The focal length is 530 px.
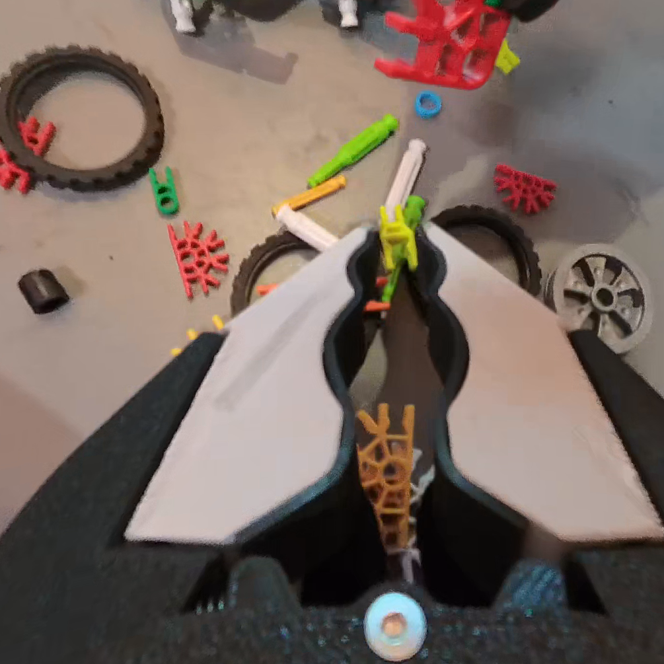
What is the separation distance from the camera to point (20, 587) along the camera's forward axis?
67 mm

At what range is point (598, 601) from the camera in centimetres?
5.7

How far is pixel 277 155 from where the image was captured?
0.565 ft

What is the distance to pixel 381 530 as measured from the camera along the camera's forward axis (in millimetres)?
152

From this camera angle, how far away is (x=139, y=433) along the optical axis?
0.083 m

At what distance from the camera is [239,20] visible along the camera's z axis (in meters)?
0.178
